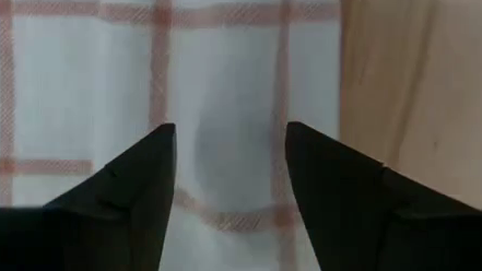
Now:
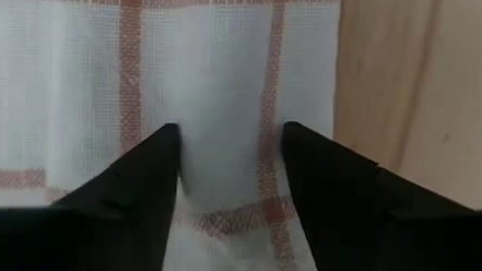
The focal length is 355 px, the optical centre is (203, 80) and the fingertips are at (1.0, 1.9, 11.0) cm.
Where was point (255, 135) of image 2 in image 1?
[264, 136]
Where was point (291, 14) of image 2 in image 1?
[295, 32]
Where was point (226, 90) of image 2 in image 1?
[240, 98]
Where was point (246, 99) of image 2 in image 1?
[256, 106]
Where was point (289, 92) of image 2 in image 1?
[294, 99]
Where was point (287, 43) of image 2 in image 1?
[293, 58]
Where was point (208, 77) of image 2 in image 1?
[224, 85]
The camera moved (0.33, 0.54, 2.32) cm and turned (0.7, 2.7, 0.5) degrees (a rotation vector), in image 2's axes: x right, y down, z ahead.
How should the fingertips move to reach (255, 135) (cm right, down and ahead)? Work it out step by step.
Same point in image 1: (264, 136)
Lens distortion: small
With the camera's turn undone = (264, 136) rotated by (-0.7, -2.7, -0.5) degrees = (248, 140)
Shift in x = 248 − 255 = -7 px, too small to triangulate
Depth ≈ 11.3 cm
Right of the camera = (x − centre x) × depth / focal length = (255 − 203) × 11.3 / 355 = 1.7 cm
Down from the camera = (y − centre y) × depth / focal length = (135 − 80) × 11.3 / 355 = 1.8 cm
From the fingertips = (right, down, depth) − fingertips = (1.7, 1.8, 11.3) − (1.0, 1.9, 11.0) = (0.7, -0.1, 0.3) cm
Would the fingertips close on that exact spot? yes
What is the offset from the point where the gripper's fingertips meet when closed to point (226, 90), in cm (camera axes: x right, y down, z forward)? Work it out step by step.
Same point in image 1: (240, 98)
Lens distortion: small
With the camera's turn undone = (240, 98) rotated by (-0.7, -2.7, -0.5) degrees = (223, 102)
Shift in y = 102 − 90 = 12 px
Pixels from centre = 102 − 80 = 22 px
Depth = (focal length × move down − pixels from centre × move ahead) / shift = (355 × 0.54 − 22 × 2.32) / 12 = (191.7 − 51.04) / 12 = 140.66 / 12 = 11.7 cm
Right of the camera = (x − centre x) × depth / focal length = (226 − 203) × 11.7 / 355 = 0.8 cm
Down from the camera = (y − centre y) × depth / focal length = (90 − 80) × 11.7 / 355 = 0.3 cm
From the fingertips = (right, down, depth) − fingertips = (0.8, 0.3, 11.7) − (1.0, 1.9, 11.0) = (-0.2, -1.6, 0.7) cm
Would the fingertips close on that exact spot? maybe
